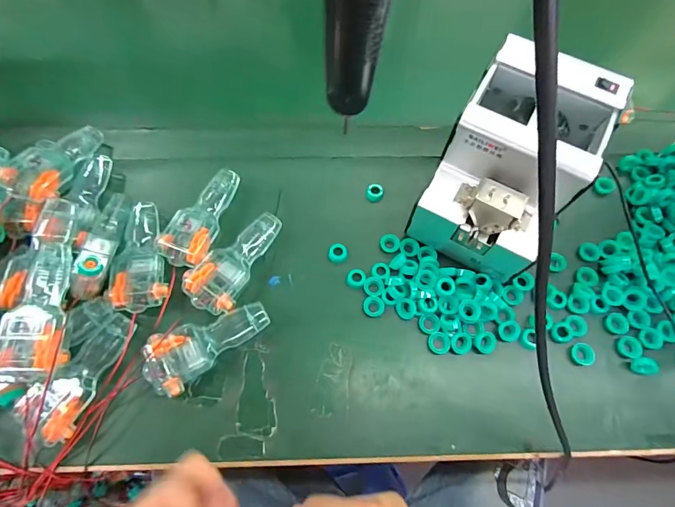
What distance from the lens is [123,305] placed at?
400 millimetres

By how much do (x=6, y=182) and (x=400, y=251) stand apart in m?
0.430

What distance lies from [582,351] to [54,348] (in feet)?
1.687

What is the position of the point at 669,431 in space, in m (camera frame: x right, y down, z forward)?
(0.327, 0.175, 0.381)

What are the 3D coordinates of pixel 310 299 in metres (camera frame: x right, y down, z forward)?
(-0.030, 0.051, 0.424)

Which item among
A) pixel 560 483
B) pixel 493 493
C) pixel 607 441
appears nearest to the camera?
pixel 607 441

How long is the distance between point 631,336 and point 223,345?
16.96 inches

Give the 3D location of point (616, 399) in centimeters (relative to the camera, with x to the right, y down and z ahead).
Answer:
(28.3, 14.8, 39.3)

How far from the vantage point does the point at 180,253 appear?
42.4 cm

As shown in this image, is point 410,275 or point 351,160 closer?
point 410,275

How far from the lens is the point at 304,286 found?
43.0 centimetres

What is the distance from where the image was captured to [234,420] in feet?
1.229

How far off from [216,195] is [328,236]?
0.141 meters

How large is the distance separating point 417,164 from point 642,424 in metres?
0.361

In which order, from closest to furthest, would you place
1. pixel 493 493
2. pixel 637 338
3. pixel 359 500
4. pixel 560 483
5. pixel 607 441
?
pixel 359 500
pixel 607 441
pixel 637 338
pixel 493 493
pixel 560 483

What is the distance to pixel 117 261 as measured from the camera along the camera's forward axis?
16.57 inches

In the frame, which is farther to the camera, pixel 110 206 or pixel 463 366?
pixel 110 206

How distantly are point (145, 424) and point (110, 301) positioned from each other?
12.9 cm

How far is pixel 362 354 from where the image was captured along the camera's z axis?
40.3 centimetres

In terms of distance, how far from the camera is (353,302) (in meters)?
0.421

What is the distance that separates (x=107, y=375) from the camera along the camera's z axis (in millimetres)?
375

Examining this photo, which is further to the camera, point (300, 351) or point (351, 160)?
point (351, 160)

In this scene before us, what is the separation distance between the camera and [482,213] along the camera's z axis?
36.8cm
